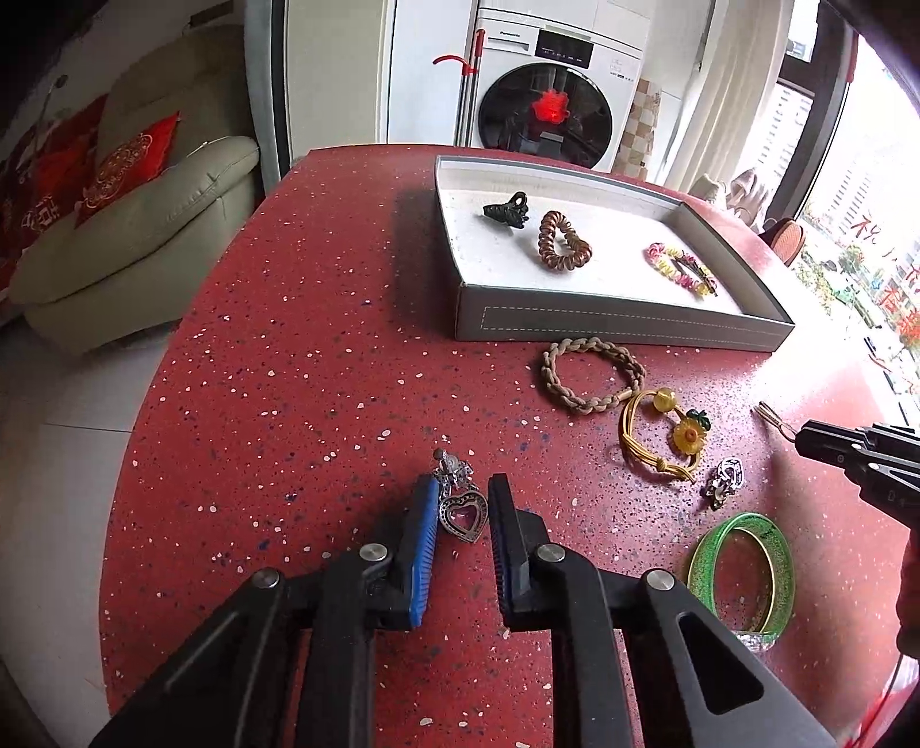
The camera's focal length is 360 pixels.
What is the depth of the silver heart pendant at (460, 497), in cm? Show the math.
Real size ≈ 3.3 cm
Opposite edges: (455, 455), (467, 542)
Apparent size = √((467 − 455)² + (542 − 455)²) = 88 px
Distance = focal length × real size / apparent size = 360 × 3.3 / 88 = 13.5 cm
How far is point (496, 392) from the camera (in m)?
0.171
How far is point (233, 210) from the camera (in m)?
0.693
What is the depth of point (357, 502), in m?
0.134
